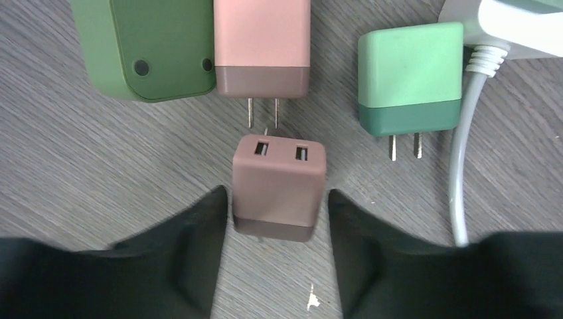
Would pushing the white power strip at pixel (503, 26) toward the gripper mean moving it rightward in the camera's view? no
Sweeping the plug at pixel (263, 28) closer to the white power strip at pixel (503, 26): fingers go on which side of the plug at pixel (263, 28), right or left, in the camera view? left
